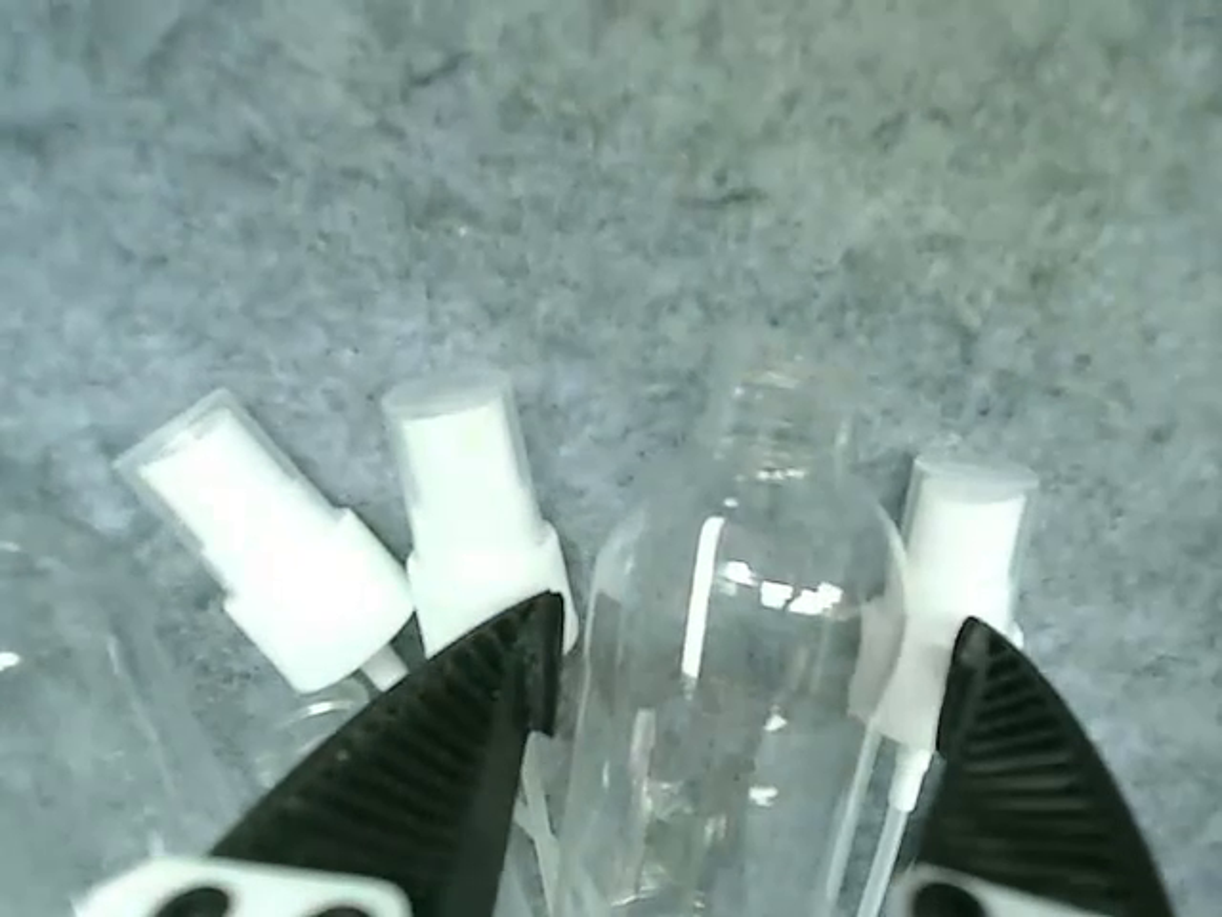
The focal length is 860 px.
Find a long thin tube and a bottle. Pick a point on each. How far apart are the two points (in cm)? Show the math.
Long thin tube: pixel (898, 820), depth ≈ 14.4 cm
Bottle: pixel (711, 572), depth ≈ 12.5 cm
Offset across the image ≈ 5.5 cm
Depth offset = 14.4 − 12.5 = 1.9 cm
Total distance = √(offset across the image² + depth offset²) = √(5.5² + 1.9²) = 5.8 cm
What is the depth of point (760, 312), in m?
0.121
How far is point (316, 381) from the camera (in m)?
0.126
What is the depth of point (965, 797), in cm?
8.8
